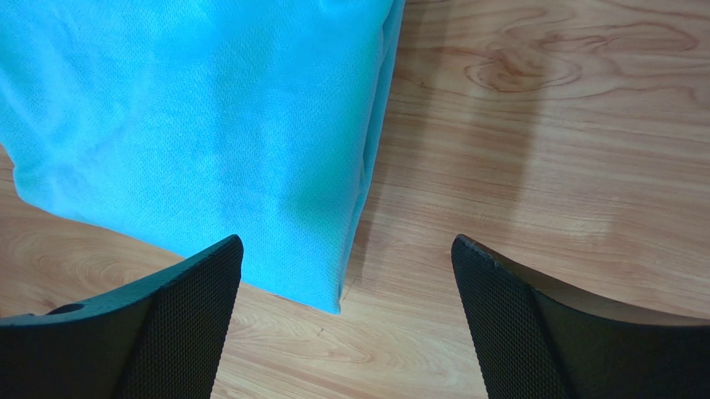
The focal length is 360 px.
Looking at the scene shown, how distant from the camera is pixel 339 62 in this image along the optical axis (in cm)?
14.8

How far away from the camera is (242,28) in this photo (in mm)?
160

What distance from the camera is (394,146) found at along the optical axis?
183 mm

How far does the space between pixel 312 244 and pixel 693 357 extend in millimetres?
146

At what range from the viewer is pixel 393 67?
0.549ft

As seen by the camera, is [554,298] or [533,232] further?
[533,232]

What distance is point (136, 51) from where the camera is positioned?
0.18 meters

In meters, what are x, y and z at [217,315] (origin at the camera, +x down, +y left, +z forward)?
(0.040, 0.046, 0.122)

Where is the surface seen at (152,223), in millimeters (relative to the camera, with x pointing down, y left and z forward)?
(14, 113, 203)

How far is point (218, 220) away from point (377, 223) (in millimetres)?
86

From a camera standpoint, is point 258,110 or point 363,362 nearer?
point 258,110

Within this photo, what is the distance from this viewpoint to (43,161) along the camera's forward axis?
0.718ft

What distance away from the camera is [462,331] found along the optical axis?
0.22m

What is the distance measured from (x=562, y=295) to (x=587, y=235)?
0.11 metres

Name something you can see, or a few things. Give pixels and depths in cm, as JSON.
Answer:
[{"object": "cloth", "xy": [192, 124], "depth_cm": 17.7}]

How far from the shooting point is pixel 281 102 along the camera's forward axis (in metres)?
0.16

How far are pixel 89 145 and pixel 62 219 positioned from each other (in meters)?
0.12

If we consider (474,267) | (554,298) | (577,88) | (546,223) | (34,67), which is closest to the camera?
(554,298)
